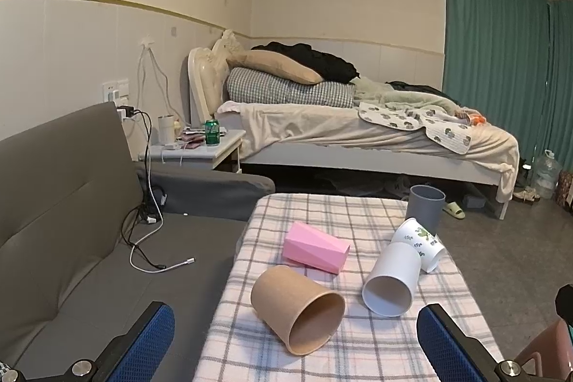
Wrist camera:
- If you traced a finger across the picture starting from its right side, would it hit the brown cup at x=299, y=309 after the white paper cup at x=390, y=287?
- yes
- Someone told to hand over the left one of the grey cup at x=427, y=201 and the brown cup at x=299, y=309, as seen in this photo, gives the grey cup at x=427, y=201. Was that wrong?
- yes
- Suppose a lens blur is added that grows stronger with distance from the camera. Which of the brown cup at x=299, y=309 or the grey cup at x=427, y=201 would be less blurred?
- the brown cup
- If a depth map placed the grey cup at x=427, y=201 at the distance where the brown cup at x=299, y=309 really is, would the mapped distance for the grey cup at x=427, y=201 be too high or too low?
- too low
